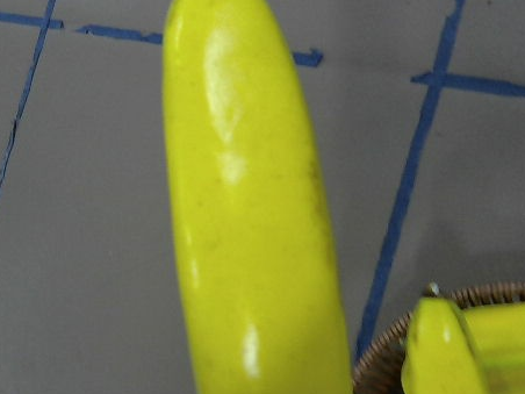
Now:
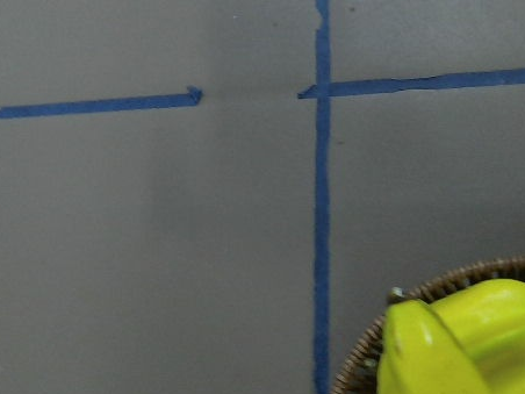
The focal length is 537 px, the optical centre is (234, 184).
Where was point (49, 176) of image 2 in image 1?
hidden
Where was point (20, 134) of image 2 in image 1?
[158, 63]
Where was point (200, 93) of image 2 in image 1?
[321, 56]
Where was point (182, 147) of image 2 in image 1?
hidden
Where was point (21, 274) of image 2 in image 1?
[137, 183]
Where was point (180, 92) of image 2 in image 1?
[304, 51]
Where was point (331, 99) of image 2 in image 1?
[442, 89]
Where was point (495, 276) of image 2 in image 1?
out of view
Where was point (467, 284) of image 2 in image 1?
[516, 300]
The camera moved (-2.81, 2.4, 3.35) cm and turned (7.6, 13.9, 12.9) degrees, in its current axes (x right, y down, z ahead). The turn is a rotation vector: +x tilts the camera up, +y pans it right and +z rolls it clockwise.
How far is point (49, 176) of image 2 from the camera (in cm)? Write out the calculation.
Same point in image 1: hidden, so can't triangulate
Depth ≈ 41.3 cm
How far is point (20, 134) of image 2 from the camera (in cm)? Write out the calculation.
Same point in image 1: (158, 63)
Lens distortion: small
With the camera's turn undone = (158, 63) rotated by (-7.6, -13.9, -12.9) degrees = (2, 166)
Shift in y = 166 - 134 = 32 px
Pixels from centre = 166 - 184 = -18 px
Depth = (focal length · move down - pixels from centre · move ahead) / shift = (537 · 2.4 - (-18) · 3.35) / 32 = (1288.8 - (-60.3)) / 32 = 1349.1 / 32 = 42.2 cm
